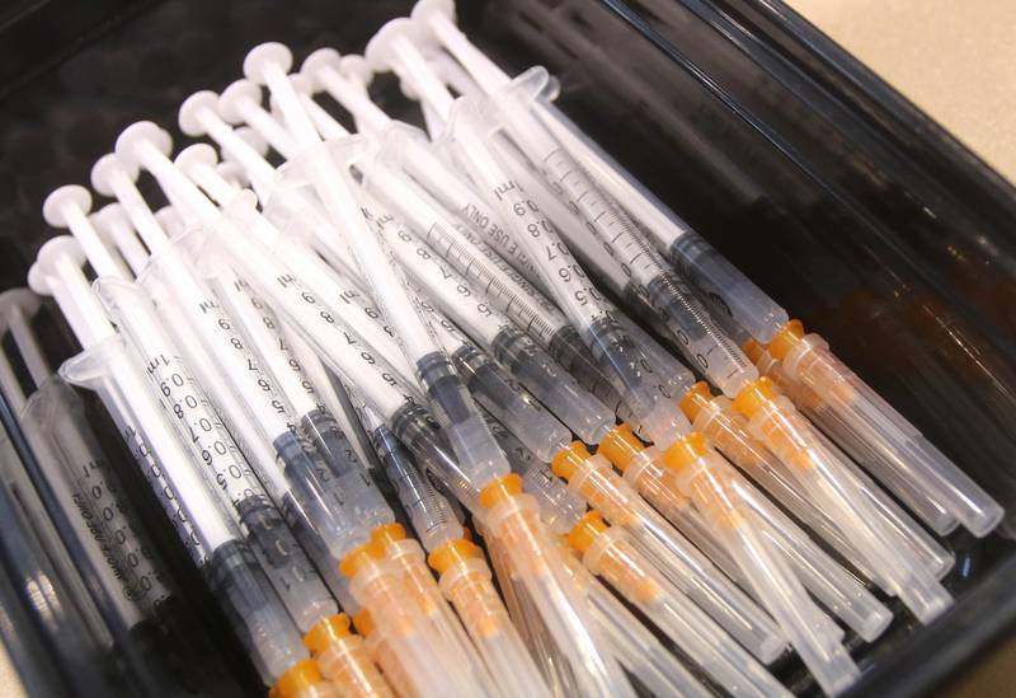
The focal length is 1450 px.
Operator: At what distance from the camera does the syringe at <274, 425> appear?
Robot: I'd estimate 29.1 cm.
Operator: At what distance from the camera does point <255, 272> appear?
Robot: I'd estimate 30.7 cm.
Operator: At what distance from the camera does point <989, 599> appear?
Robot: I'd estimate 24.5 cm.
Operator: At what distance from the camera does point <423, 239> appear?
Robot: I'd estimate 32.2 cm.
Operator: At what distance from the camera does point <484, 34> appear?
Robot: I'd estimate 36.9 cm.
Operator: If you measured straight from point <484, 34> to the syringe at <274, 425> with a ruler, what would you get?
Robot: Roughly 12.9 cm in a straight line.
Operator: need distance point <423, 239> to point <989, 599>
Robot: About 14.3 cm apart.
